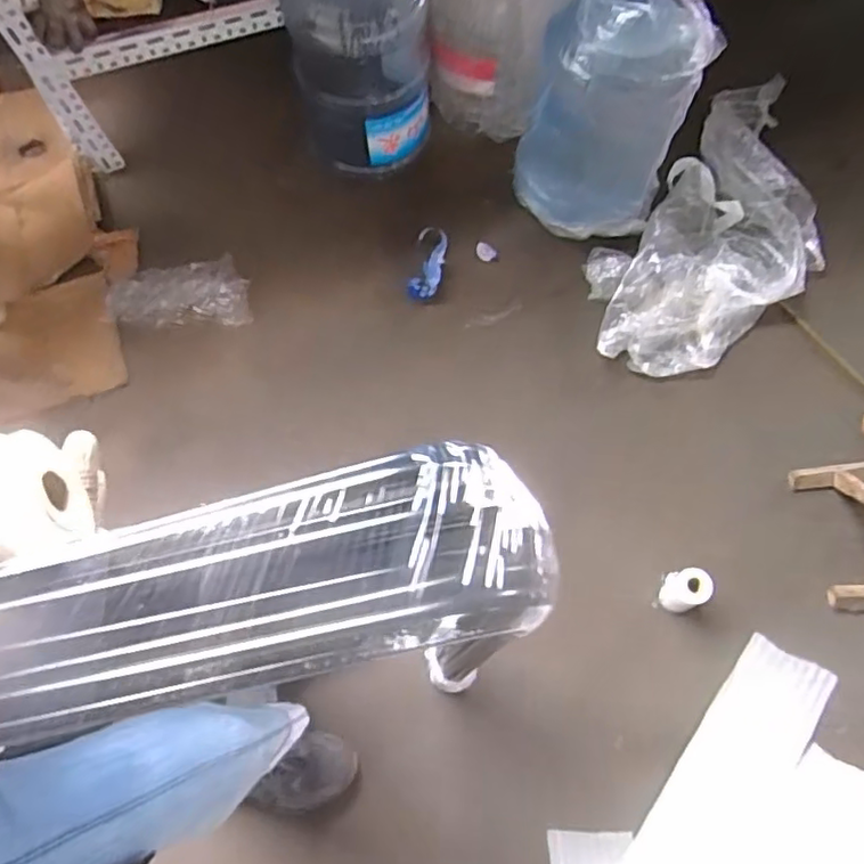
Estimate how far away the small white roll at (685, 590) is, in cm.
106.0
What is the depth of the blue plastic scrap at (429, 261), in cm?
134.0
